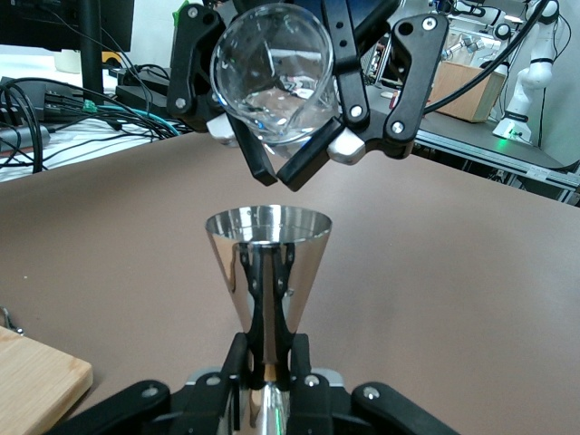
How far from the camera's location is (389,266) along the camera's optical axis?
47.0cm

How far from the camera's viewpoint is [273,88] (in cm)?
17.4

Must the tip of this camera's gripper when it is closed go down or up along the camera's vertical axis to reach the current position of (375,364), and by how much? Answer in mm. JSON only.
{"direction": "down", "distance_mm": 67}

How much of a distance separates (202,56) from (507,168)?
177.0 cm

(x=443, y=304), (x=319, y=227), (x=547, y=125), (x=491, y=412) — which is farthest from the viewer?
(x=547, y=125)

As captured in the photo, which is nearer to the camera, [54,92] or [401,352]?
[401,352]

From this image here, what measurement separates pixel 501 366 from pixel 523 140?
7.267ft

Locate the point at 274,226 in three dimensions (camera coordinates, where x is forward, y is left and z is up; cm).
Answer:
(14.8, 0.8, -0.2)

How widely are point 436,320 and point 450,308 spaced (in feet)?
0.13

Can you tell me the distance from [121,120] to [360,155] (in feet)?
2.21

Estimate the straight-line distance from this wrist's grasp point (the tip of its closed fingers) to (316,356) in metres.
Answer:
0.16

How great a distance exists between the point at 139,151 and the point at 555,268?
0.75m

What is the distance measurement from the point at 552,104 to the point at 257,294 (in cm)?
261.3

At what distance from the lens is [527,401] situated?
0.32 m

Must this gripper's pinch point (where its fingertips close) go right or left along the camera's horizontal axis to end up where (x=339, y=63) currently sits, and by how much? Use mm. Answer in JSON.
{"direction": "right", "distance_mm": 34}

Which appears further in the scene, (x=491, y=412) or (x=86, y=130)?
(x=86, y=130)

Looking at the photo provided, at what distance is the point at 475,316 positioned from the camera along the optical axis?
1.356 feet

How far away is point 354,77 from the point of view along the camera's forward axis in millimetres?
185

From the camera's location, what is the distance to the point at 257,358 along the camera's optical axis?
134 millimetres

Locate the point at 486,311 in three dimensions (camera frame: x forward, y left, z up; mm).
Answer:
(428, -237, -111)

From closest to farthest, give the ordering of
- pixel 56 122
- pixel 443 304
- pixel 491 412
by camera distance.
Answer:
1. pixel 491 412
2. pixel 443 304
3. pixel 56 122

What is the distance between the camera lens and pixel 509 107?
2.13 m

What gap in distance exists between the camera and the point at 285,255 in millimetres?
113

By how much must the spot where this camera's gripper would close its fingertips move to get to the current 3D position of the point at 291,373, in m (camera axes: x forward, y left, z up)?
(-0.036, -0.010, 0.006)

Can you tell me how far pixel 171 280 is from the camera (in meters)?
0.35

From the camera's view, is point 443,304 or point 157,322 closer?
point 157,322

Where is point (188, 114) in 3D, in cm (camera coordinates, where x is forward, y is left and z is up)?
(20.8, 6.2, 6.3)
